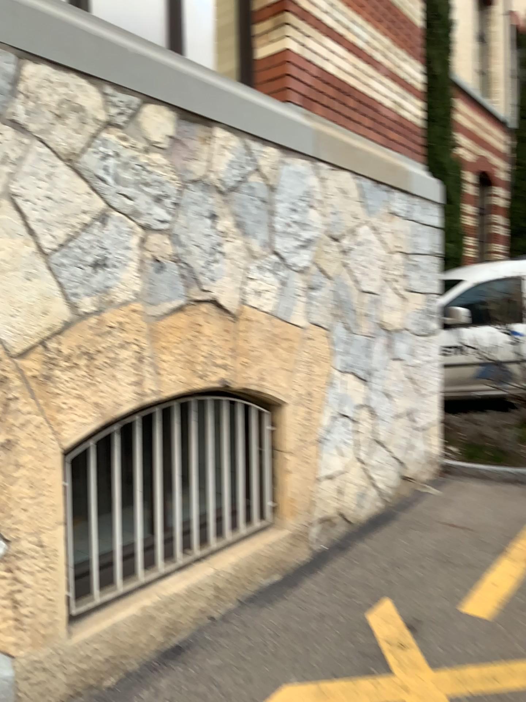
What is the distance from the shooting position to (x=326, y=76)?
3.43 metres

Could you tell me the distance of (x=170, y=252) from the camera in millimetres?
2359

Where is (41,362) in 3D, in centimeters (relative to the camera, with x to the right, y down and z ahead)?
(-74, 6, 193)

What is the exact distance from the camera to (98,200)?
2.09 metres

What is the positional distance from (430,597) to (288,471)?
0.92 metres

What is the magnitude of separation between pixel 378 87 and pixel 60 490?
3245 millimetres

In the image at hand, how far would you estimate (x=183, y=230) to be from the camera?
2.42 m

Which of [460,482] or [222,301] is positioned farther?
[460,482]

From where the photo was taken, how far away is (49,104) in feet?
6.35

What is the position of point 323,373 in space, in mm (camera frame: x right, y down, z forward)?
(337, 162, 3184)

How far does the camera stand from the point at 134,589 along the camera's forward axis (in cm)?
233

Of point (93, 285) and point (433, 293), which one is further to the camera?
point (433, 293)

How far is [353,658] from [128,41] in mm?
2582

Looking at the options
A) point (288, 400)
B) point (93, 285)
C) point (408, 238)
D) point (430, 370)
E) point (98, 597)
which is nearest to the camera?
point (93, 285)

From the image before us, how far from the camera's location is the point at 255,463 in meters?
3.12

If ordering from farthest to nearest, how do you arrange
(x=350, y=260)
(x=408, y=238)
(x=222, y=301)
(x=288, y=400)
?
(x=408, y=238) → (x=350, y=260) → (x=288, y=400) → (x=222, y=301)

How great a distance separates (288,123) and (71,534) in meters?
2.14

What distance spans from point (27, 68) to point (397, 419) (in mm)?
3034

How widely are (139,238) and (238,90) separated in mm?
1002

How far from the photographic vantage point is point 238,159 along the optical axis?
8.79 feet

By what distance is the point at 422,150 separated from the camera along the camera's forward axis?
14.6 ft

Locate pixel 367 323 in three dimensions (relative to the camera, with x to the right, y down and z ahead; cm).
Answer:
(66, -12, 363)

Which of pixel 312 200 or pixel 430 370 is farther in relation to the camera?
pixel 430 370
